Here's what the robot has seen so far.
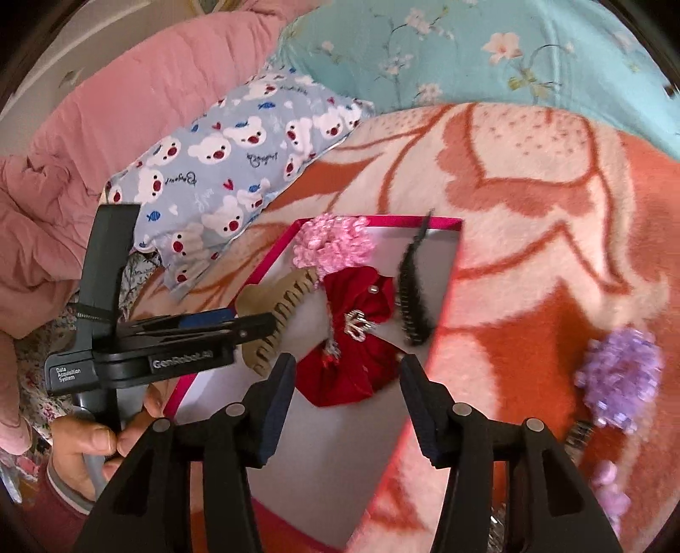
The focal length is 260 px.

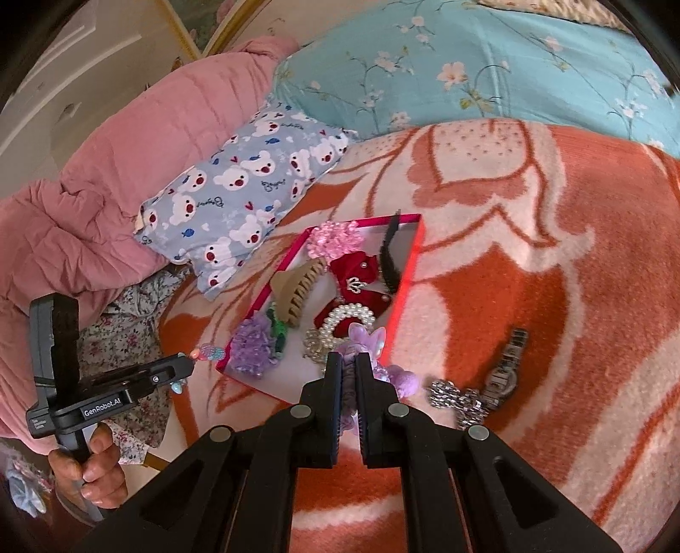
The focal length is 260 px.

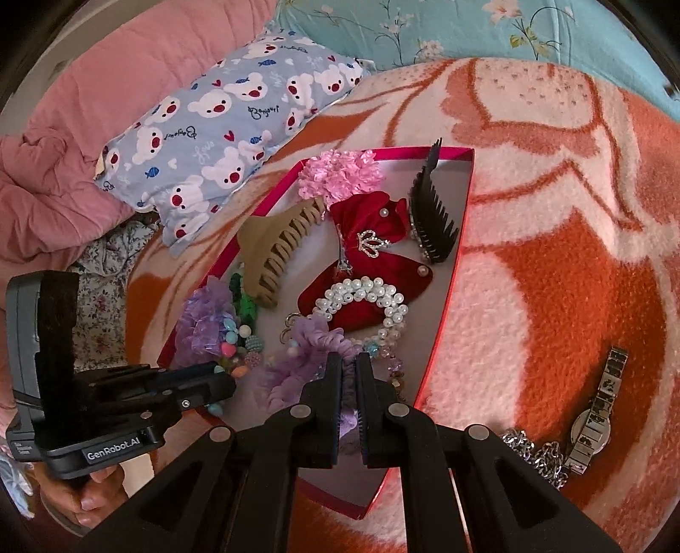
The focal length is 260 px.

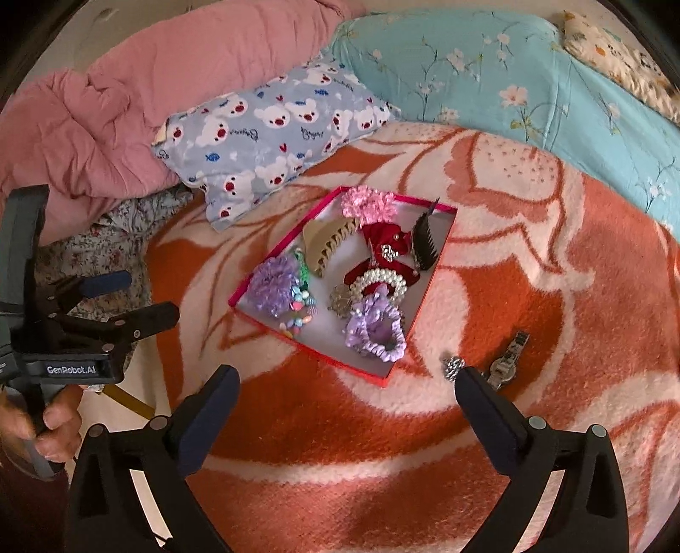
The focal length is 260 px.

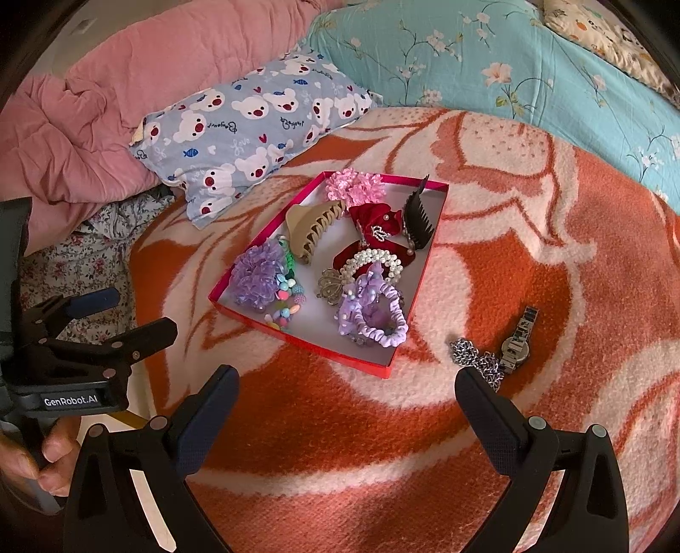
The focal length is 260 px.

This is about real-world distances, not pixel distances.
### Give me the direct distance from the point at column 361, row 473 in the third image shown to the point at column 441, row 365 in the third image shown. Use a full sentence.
The vector from the point at column 361, row 473 in the third image shown to the point at column 441, row 365 in the third image shown has a length of 2.9 inches.

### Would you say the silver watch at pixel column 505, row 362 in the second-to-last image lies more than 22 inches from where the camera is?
no

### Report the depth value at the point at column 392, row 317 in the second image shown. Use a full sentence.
The camera is separated from the point at column 392, row 317 in the second image shown by 10.0 inches.

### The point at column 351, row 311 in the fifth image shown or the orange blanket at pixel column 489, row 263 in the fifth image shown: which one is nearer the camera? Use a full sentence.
Of the point at column 351, row 311 in the fifth image shown and the orange blanket at pixel column 489, row 263 in the fifth image shown, the shallower in depth is the point at column 351, row 311 in the fifth image shown.

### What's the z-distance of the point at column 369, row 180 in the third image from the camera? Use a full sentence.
The point at column 369, row 180 in the third image has a depth from the camera of 9.1 inches.

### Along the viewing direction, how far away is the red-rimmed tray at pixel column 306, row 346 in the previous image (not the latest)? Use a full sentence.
In camera coordinates, the red-rimmed tray at pixel column 306, row 346 in the previous image (not the latest) has a depth of 10.1 inches.

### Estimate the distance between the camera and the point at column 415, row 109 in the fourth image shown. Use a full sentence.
The distance between the lens and the point at column 415, row 109 in the fourth image shown is 21.2 inches.

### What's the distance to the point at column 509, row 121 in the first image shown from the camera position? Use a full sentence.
The distance between the camera and the point at column 509, row 121 in the first image shown comes out to 10.5 inches.

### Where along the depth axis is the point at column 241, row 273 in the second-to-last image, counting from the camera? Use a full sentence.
The scene depth at the point at column 241, row 273 in the second-to-last image is 14.5 inches.

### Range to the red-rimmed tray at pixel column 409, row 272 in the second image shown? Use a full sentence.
The red-rimmed tray at pixel column 409, row 272 in the second image shown appears at a camera distance of 11.7 inches.

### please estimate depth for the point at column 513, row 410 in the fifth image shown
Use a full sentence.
Looking through the camera, the point at column 513, row 410 in the fifth image shown is about 2.8 inches away.

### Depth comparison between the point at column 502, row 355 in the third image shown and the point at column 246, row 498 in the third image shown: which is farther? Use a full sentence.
For the point at column 502, row 355 in the third image shown versus the point at column 246, row 498 in the third image shown, the deeper object is the point at column 502, row 355 in the third image shown.

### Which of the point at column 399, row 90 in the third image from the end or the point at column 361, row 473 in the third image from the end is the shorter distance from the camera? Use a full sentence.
Depth-wise, of the point at column 399, row 90 in the third image from the end and the point at column 361, row 473 in the third image from the end, the nearer is the point at column 361, row 473 in the third image from the end.

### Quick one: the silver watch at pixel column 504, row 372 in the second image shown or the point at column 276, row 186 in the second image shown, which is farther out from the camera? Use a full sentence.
Of the point at column 276, row 186 in the second image shown and the silver watch at pixel column 504, row 372 in the second image shown, the one with the larger depth is the point at column 276, row 186 in the second image shown.

